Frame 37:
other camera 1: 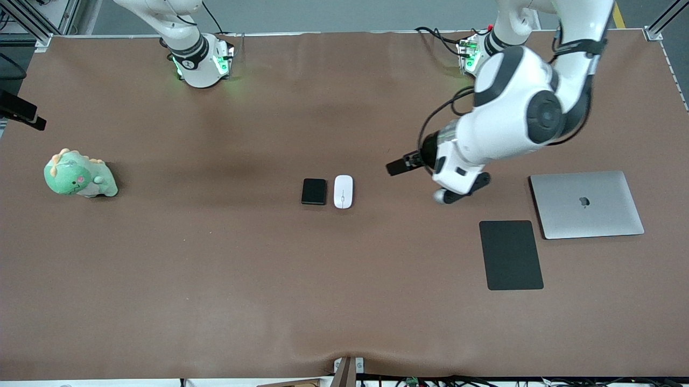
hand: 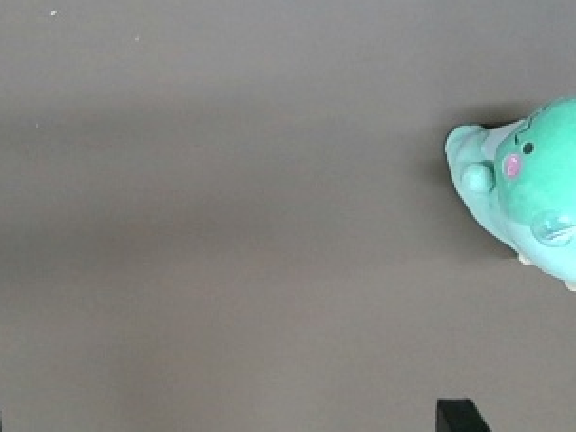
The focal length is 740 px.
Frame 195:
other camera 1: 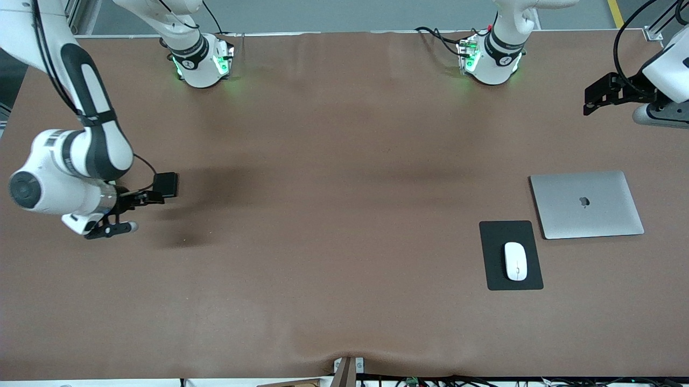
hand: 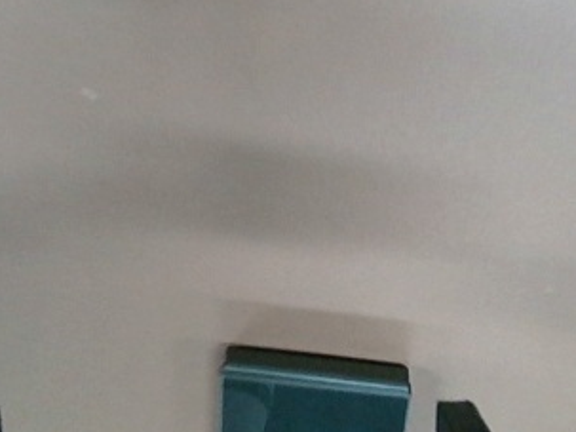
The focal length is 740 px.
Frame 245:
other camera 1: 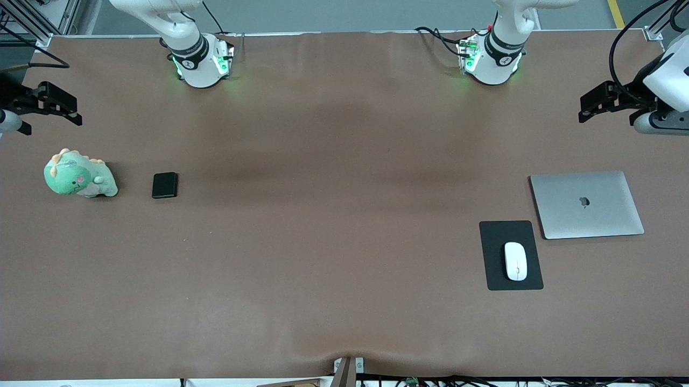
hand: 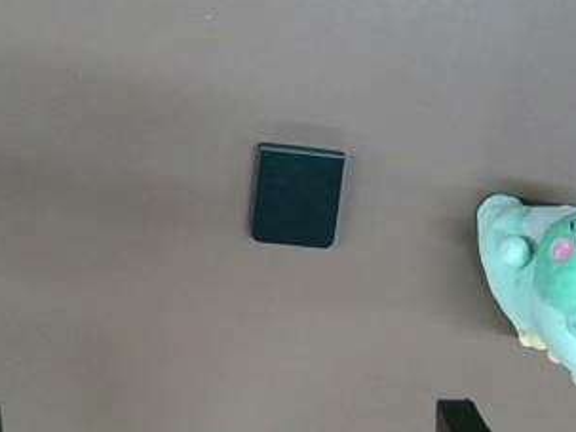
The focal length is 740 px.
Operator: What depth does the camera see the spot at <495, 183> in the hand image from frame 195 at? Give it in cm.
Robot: Approximately 24.6 centimetres
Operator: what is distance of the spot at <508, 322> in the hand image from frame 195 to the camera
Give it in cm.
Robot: Approximately 26.9 centimetres
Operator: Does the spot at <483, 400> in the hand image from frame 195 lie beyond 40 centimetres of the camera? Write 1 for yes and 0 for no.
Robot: 0
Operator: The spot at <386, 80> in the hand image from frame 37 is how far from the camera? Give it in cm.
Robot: Approximately 62.0 centimetres
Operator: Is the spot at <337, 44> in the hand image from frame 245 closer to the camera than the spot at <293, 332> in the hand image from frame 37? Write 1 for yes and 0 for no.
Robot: 1
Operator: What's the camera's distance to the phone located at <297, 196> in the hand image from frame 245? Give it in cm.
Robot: Approximately 62.1 centimetres
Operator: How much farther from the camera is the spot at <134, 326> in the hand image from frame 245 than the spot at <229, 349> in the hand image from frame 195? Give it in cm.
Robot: 37.9 centimetres
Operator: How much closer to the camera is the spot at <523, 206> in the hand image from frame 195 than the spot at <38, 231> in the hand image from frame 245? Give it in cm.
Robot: 38.6 centimetres
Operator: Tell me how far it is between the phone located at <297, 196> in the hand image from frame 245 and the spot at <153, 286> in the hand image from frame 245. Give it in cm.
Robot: Approximately 15.2 centimetres
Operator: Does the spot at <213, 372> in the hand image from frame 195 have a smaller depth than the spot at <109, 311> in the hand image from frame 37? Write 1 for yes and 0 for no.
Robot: 1
